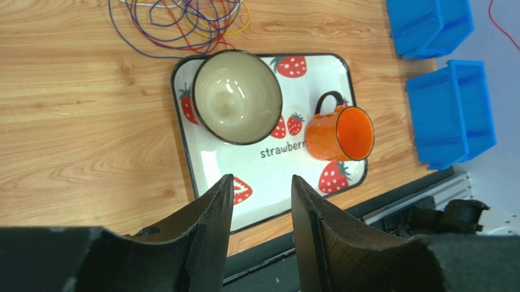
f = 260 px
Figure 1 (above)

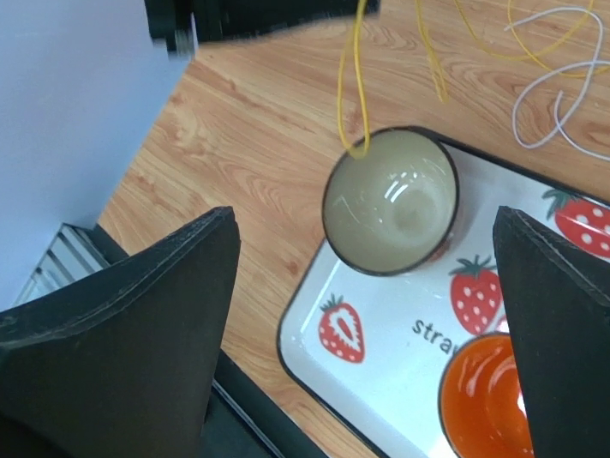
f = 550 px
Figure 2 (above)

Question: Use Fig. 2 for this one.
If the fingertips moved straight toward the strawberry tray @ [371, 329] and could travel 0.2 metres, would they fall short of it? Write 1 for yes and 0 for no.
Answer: 1

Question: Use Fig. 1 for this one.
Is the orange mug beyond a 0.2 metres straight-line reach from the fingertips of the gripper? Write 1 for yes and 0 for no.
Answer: 1

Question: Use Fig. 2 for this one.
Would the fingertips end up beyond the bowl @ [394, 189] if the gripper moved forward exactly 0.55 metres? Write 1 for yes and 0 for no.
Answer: 1

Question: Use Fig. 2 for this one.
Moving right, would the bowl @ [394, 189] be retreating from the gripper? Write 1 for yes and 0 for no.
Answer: 1

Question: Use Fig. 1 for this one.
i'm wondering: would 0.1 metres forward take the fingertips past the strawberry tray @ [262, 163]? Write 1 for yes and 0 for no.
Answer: 0

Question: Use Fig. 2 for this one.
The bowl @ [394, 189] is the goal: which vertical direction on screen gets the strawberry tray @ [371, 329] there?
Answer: Up.

